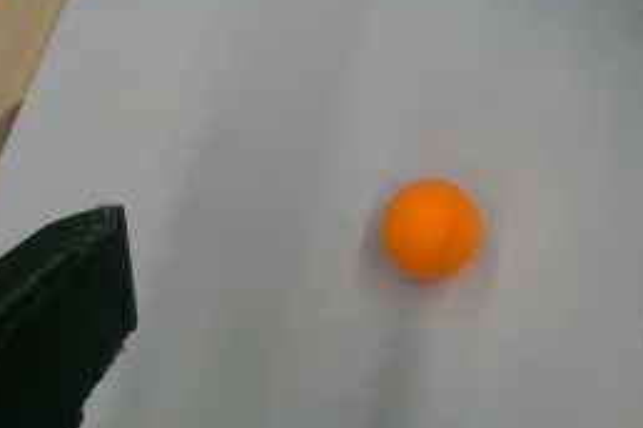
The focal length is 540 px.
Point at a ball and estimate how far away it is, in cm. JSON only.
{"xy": [429, 227], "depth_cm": 20.3}
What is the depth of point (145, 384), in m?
0.24
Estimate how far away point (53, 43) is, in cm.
32.5
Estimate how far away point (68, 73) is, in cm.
31.5
